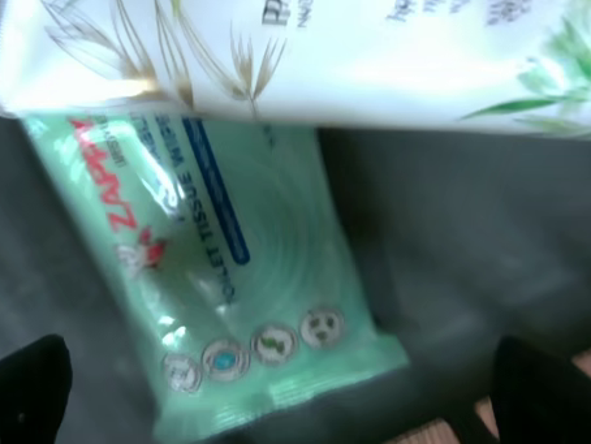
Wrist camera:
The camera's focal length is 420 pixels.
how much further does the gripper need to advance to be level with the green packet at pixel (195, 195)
The fingertips would come level with the green packet at pixel (195, 195) after a forward move of 3.7 cm.
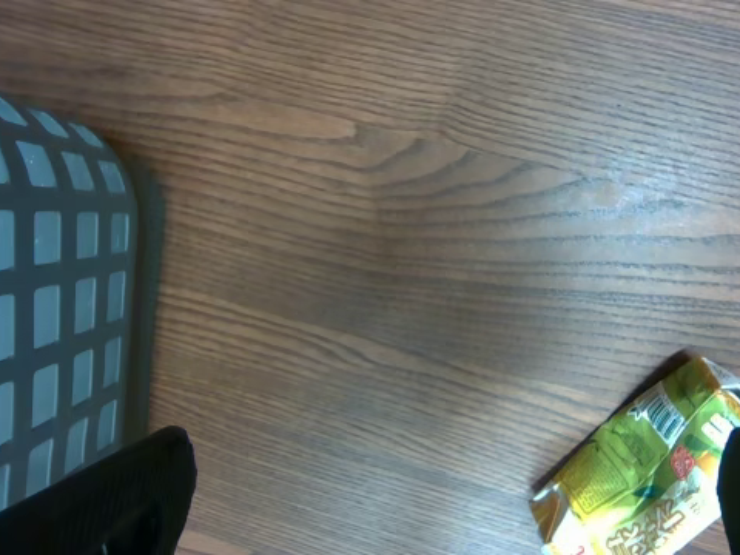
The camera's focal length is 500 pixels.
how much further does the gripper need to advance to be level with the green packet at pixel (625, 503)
The fingertips would come level with the green packet at pixel (625, 503) after a forward move of 10.9 cm.
